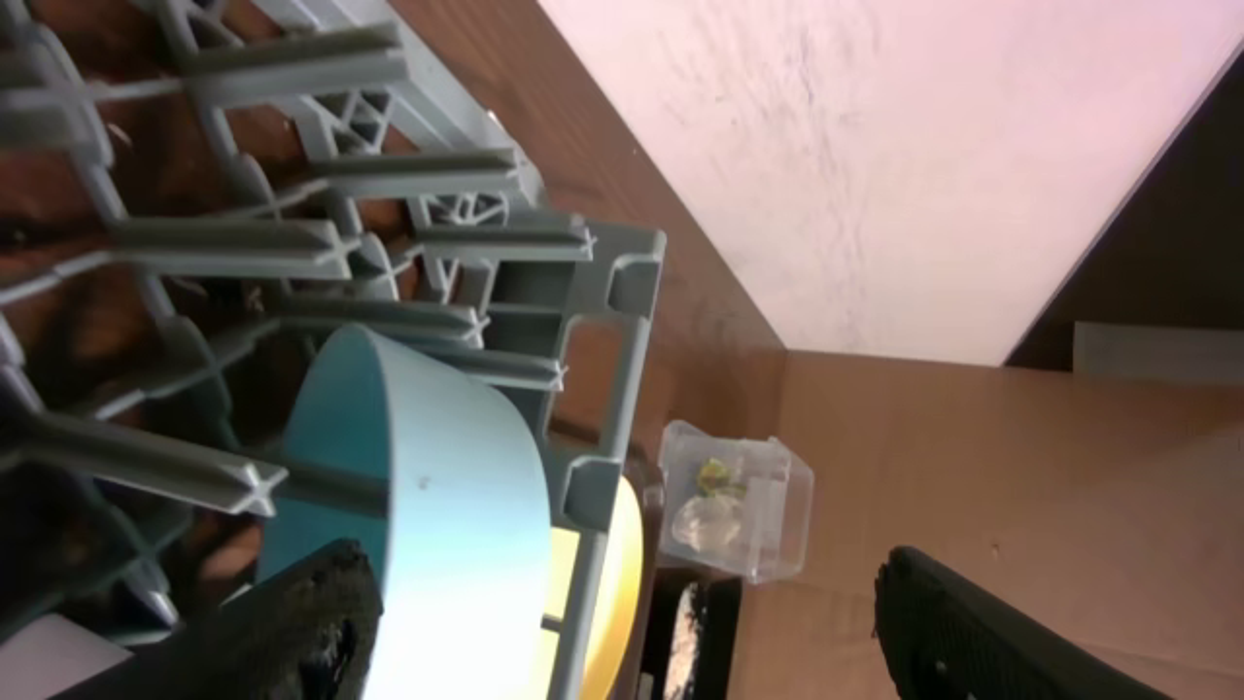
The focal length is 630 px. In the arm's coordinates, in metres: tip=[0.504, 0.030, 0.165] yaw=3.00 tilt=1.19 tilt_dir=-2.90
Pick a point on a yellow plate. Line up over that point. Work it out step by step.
Yellow plate: pixel (624, 553)
Spot straight below the gripper: (241, 495)
Offset right in the image ≈ 0.366 m
Offset up in the image ≈ -0.170 m
Image right, in the arm's axes = (cos(yaw), sin(yaw)) = (cos(3.00), sin(3.00)) = (-0.990, 0.141)
Image up, in the arm's axes = (-sin(yaw), cos(yaw)) = (-0.141, -0.990)
Move = offset right × image right + offset up × image up = 0.366 × (-0.990, 0.141) + (-0.170) × (-0.141, -0.990) = (-0.338, 0.220) m
New position = tip + move = (0.504, 0.030) + (-0.338, 0.220) = (0.166, 0.250) m
Distance to move = √((-0.338)² + 0.220²) = 0.403 m
Lined up to begin with (within 0.02 m)? 0.403 ≥ 0.02, so no
